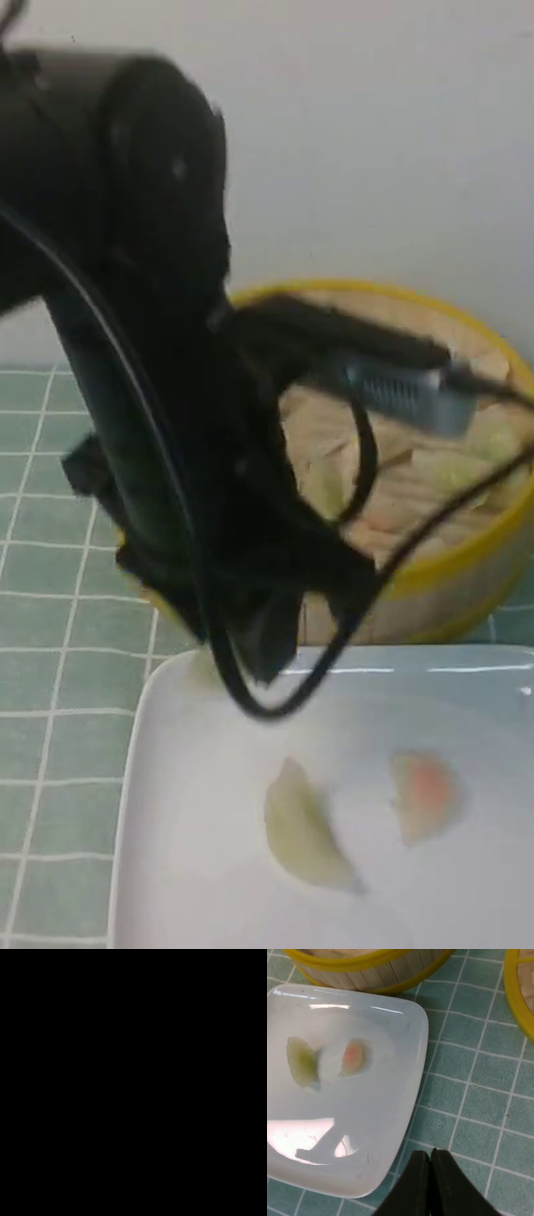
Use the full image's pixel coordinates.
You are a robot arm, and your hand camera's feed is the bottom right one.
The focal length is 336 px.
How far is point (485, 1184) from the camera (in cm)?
33.7
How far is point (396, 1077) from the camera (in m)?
0.39
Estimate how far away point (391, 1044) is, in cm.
40.0
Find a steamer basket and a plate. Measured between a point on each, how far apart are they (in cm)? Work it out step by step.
Steamer basket: at (370, 974), depth ≈ 39.0 cm
Plate: at (321, 1105), depth ≈ 40.1 cm
Gap across the image ≈ 16.3 cm
Depth gap = 40.1 − 39.0 = 1.1 cm
Distance = √(gap across the image² + depth gap²) = √(16.3² + 1.1²) = 16.3 cm
